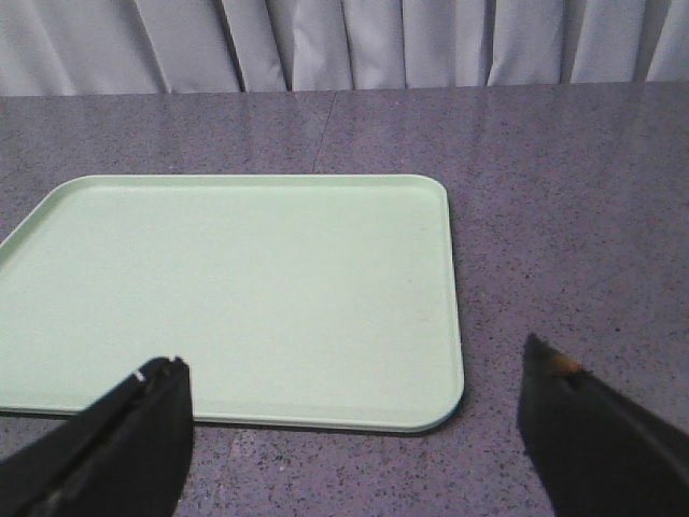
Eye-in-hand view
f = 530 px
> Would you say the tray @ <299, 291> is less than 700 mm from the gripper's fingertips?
yes
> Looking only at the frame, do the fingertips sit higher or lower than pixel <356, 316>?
lower
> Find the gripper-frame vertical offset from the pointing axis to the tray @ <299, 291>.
down: 100 mm
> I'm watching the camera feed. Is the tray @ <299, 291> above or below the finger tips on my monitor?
above
